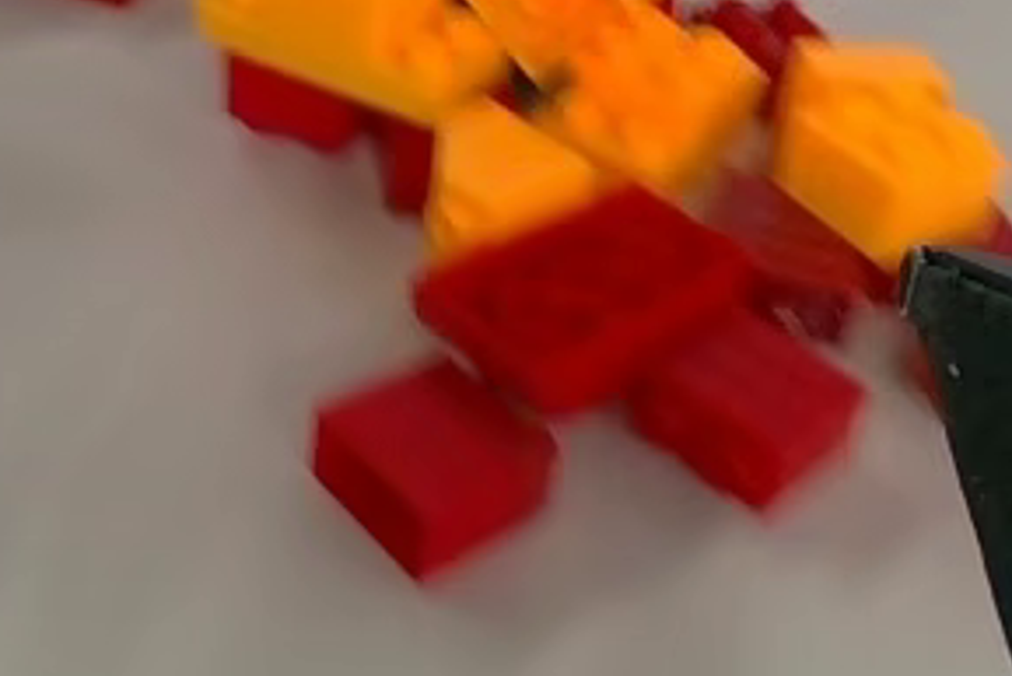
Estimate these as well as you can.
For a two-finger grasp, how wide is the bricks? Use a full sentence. A grasp on the bricks requires a jaw opening of about 3.9 centimetres.
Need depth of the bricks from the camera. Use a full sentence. Along the camera's viewing axis, the bricks is 29.5 centimetres out.
